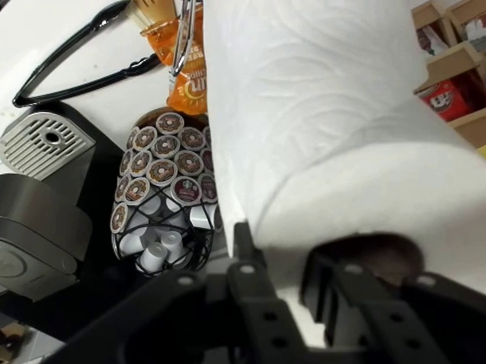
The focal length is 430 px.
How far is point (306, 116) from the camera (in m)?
0.143
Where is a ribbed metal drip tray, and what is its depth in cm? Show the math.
Pixel: (42, 142)
Opposite edges: (25, 116), (59, 167)
Apparent span = √((59 - 25)² + (167 - 116)²) = 61 px
Real span ≈ 11.7 cm
Distance = focal length × real span / apparent span = 430 × 11.7 / 61 = 82.5 cm
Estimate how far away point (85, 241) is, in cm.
70.1
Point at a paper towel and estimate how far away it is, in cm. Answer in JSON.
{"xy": [342, 160], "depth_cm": 13.0}
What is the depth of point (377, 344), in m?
0.093
